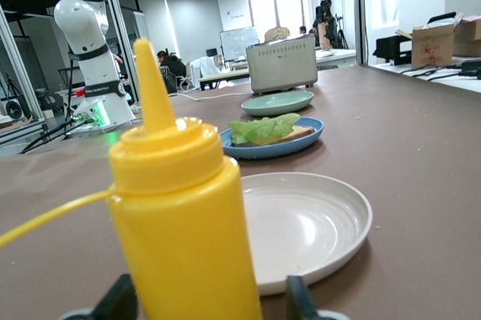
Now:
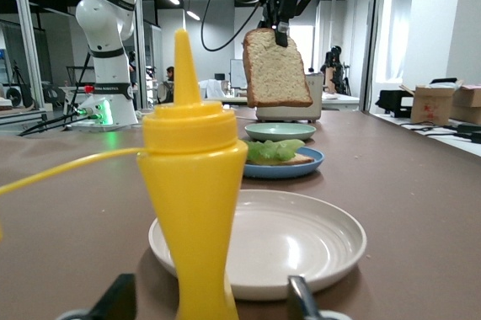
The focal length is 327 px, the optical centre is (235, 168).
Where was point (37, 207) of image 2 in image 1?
[47, 226]
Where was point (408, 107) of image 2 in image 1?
[407, 52]
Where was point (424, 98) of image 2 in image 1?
[423, 40]
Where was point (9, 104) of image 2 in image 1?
[9, 119]
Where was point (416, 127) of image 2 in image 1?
[418, 73]
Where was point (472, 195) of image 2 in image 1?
out of view
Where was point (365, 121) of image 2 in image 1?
[364, 75]
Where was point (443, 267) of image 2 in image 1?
[455, 227]
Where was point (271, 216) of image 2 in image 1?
[276, 199]
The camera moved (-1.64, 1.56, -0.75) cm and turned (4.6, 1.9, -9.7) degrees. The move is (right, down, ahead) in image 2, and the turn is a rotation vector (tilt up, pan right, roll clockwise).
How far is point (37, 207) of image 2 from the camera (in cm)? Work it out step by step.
Same point in image 1: (47, 226)
Lens distortion: small
With the camera's turn undone = (47, 226) rotated by (-4.6, -1.9, 9.7) degrees = (20, 220)
Shift in x = 20 - 37 = -17 px
Pixels from centre = 20 - 235 = -215 px
Depth = (focal length * move right - pixels from centre * move ahead) / shift = (327 * (-1.64) - (-215) * (-0.75)) / (-17) = (-536.28 - 161.25) / (-17) = -697.53 / (-17) = 41.0 cm
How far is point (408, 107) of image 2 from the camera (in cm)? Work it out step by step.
Same point in image 1: (407, 52)
Lens distortion: small
With the camera's turn undone = (407, 52) rotated by (-4.6, -1.9, 9.7) degrees = (404, 111)
Shift in x = 404 - 408 = -4 px, too small to triangulate
Depth by eye ~ 156.2 cm
